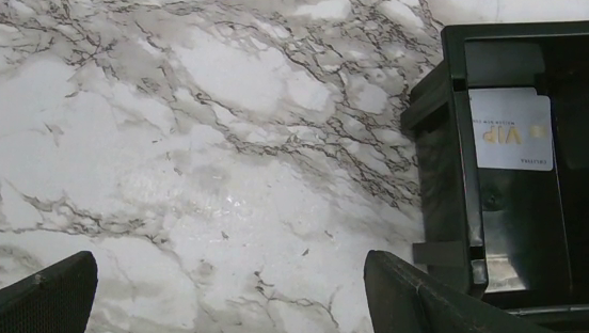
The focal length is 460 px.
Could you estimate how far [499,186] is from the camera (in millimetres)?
332

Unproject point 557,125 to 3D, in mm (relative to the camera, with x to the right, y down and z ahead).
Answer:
(184, -28, 344)

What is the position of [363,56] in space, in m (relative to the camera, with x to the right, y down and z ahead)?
(0.048, -0.078, 0.342)

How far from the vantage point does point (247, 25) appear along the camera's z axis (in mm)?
336

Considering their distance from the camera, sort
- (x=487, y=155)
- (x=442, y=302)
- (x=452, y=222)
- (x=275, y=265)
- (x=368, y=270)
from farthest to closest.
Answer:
(x=487, y=155), (x=275, y=265), (x=452, y=222), (x=368, y=270), (x=442, y=302)

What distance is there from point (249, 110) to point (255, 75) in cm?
2.6

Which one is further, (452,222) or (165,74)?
(165,74)

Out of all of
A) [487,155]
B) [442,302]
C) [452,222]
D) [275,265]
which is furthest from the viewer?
[487,155]

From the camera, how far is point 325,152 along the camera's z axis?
325 millimetres

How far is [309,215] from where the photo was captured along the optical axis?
1.035 ft

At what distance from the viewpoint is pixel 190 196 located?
30.8 centimetres

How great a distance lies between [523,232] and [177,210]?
0.779 feet

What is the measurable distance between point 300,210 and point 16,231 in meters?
0.191

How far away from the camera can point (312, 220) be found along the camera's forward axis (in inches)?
12.40

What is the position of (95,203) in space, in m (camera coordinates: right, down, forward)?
(-0.134, 0.025, 0.299)

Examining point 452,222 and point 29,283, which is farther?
point 452,222

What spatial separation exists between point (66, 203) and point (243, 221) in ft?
0.393

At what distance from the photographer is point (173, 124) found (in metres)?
0.316

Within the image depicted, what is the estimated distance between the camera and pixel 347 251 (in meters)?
0.314

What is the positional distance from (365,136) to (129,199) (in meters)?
0.168

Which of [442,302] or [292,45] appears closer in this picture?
[442,302]

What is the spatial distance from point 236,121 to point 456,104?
0.141 meters

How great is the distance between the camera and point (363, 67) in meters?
0.340
